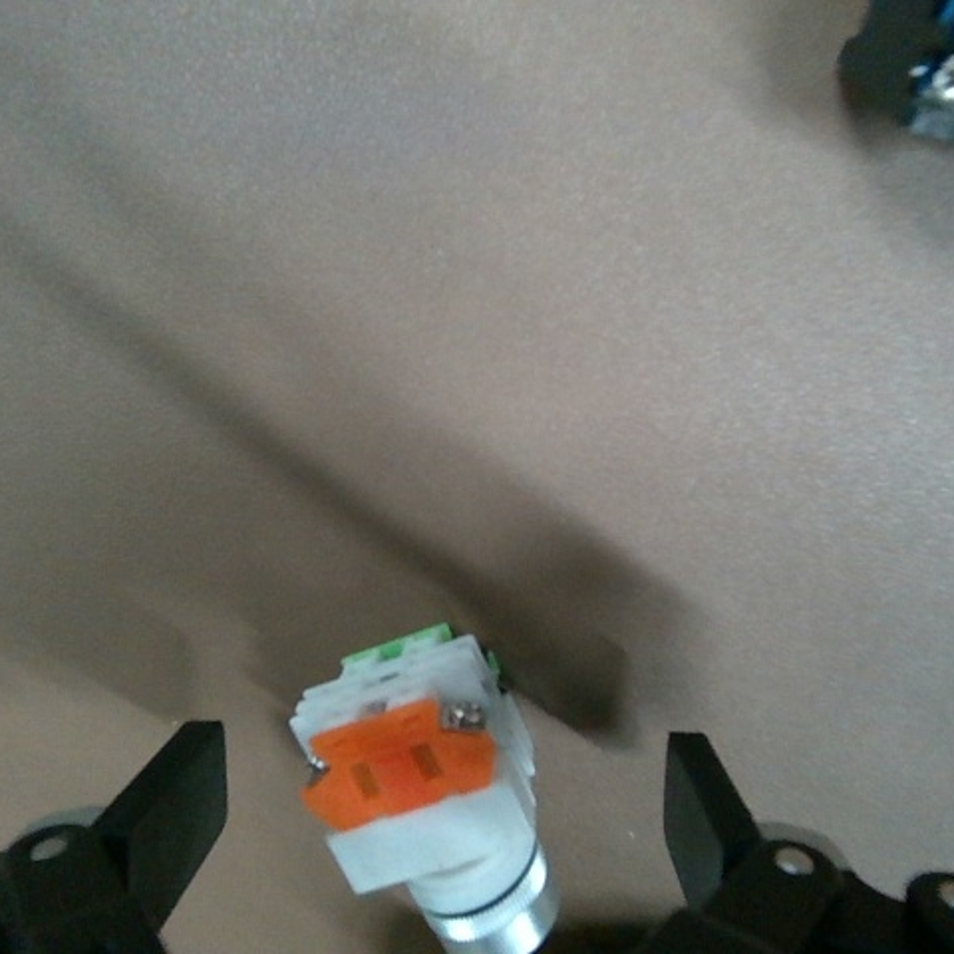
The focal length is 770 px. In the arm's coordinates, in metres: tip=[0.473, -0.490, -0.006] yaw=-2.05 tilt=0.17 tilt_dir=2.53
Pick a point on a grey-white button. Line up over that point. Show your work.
Grey-white button: pixel (422, 766)
Where the gripper would land: (446, 776)
Offset right in the image ≈ -0.001 m
Offset up in the image ≈ 0.022 m
Image right, in the arm's axes = (cos(yaw), sin(yaw)) = (cos(-2.05), sin(-2.05)) = (-0.461, -0.887)
Image up, in the arm's axes = (-sin(yaw), cos(yaw)) = (0.887, -0.461)
Move = offset right × image right + offset up × image up = -0.001 × (-0.461, -0.887) + 0.022 × (0.887, -0.461) = (0.020, -0.009) m
Goal = tip + move = (0.473, -0.490) + (0.020, -0.009) = (0.493, -0.499) m
Length of the move = √(0.020² + (-0.009)²) = 0.022 m
Lined up already (within 0.02 m)? 0.022 ≥ 0.02, so no
